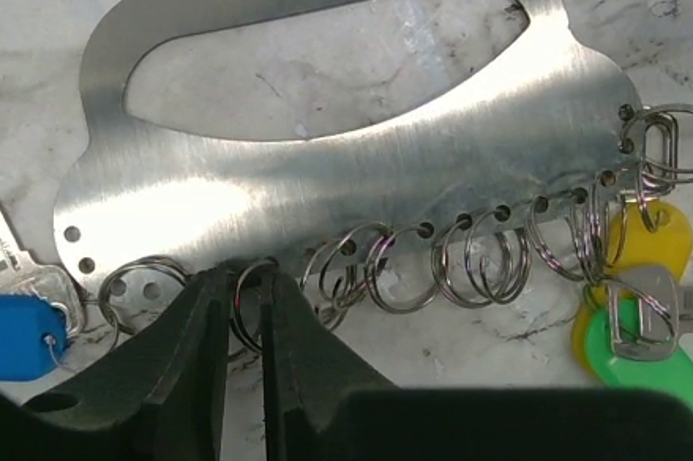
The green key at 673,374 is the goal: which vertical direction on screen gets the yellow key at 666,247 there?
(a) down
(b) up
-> a
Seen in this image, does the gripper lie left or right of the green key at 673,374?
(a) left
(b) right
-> a
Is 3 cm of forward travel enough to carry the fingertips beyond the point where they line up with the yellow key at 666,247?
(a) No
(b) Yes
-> b
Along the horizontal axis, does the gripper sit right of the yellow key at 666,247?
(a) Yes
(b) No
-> b
